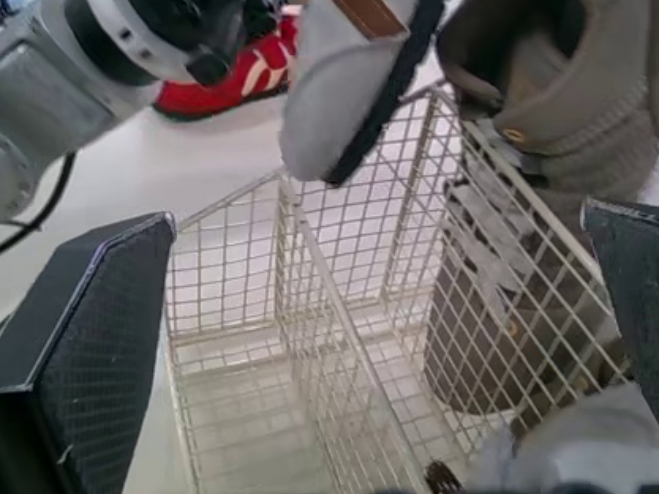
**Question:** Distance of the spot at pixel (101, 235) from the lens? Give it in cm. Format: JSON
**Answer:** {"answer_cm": 8.1}

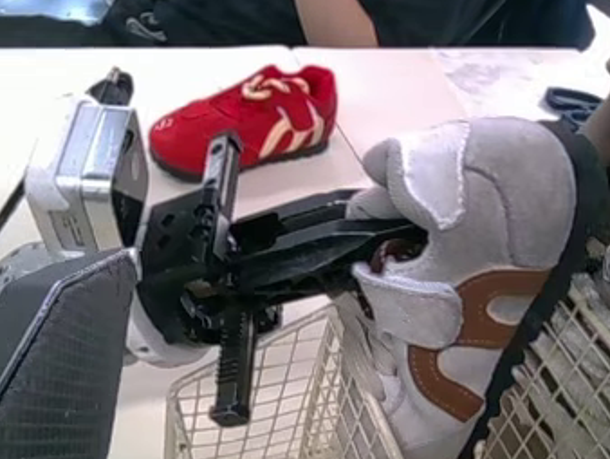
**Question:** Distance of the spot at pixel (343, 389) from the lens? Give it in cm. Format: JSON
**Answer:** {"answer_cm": 28.0}

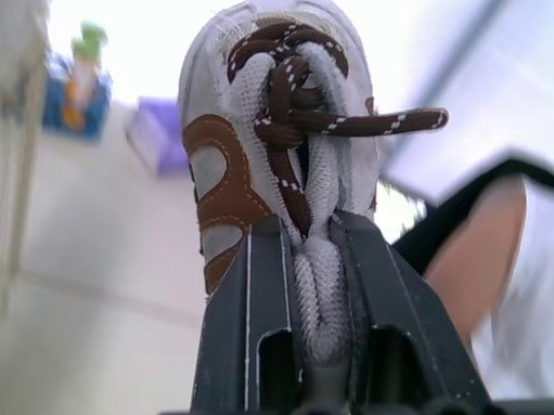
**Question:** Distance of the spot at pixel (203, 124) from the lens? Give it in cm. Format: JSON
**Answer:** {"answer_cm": 10.7}

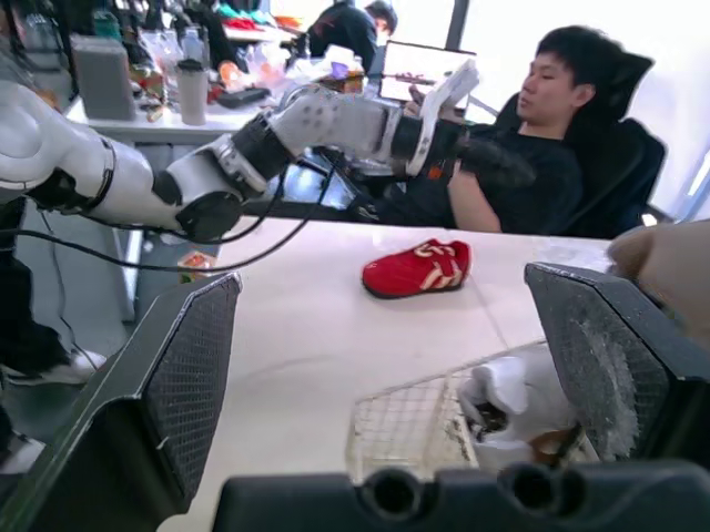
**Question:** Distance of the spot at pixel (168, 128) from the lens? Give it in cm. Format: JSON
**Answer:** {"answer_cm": 114.5}

